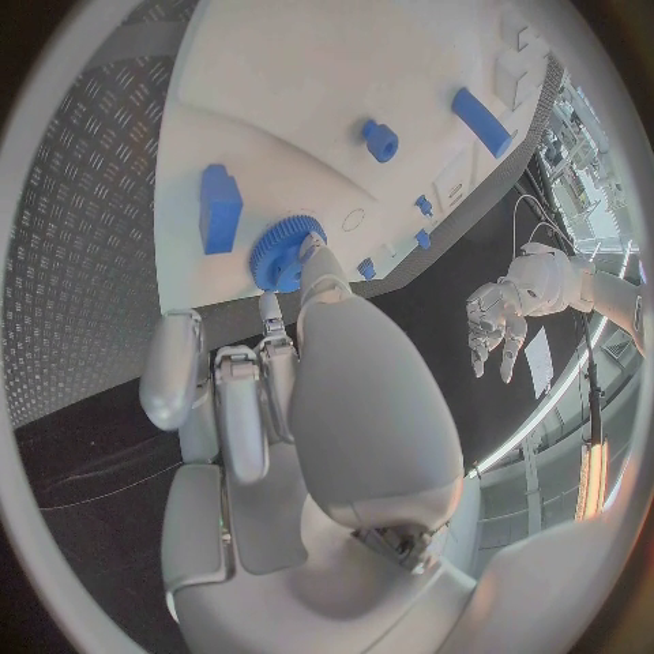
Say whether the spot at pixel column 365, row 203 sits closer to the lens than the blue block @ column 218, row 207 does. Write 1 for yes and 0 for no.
0

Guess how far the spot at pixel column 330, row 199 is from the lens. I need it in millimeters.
It's about 116 millimeters away.

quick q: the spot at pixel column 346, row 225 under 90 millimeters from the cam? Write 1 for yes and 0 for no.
0

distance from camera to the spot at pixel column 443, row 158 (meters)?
0.130 meters.

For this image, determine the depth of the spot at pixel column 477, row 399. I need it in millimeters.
It's 781 millimeters away.

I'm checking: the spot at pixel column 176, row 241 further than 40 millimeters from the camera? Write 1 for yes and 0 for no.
1

